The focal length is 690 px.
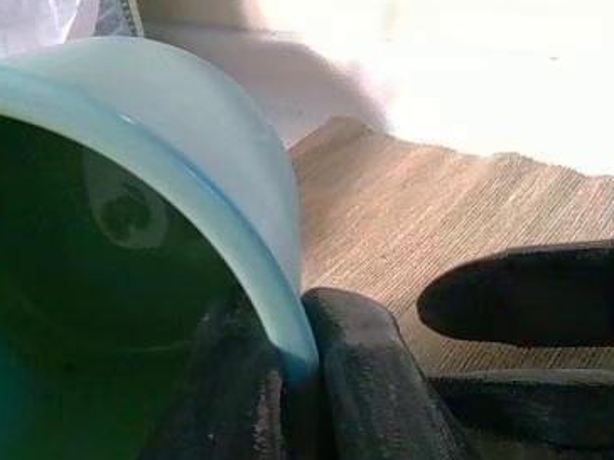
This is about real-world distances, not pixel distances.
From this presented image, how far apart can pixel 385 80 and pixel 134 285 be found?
0.220m

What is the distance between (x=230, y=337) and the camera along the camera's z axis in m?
0.075

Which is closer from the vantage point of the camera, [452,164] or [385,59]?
[452,164]

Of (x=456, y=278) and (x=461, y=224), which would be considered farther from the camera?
(x=461, y=224)

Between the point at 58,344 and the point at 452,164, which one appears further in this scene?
the point at 452,164

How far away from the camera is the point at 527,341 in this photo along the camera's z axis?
0.661ft

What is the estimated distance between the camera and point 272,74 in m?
0.385

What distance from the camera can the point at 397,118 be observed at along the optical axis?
34.2 cm

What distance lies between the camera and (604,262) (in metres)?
0.191

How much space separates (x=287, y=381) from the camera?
7.5cm

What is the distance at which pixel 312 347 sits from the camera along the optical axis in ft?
0.249

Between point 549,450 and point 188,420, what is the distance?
84mm

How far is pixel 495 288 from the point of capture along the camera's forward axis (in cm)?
19.9

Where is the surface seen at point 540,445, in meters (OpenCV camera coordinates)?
(0.041, 0.039, 0.125)

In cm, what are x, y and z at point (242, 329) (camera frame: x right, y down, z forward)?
(-0.7, 1.1, 7.6)

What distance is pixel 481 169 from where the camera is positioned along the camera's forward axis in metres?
0.298

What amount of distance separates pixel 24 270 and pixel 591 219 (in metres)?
0.201

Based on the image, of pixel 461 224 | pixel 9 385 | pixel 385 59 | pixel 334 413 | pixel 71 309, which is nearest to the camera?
pixel 334 413

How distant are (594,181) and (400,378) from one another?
0.236 m

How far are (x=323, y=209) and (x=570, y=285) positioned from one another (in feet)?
0.397

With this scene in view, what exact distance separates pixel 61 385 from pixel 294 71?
0.265 m

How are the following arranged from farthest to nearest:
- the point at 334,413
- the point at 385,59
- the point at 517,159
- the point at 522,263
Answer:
1. the point at 385,59
2. the point at 517,159
3. the point at 522,263
4. the point at 334,413

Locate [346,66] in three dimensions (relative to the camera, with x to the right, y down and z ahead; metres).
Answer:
(0.019, -0.083, 0.355)
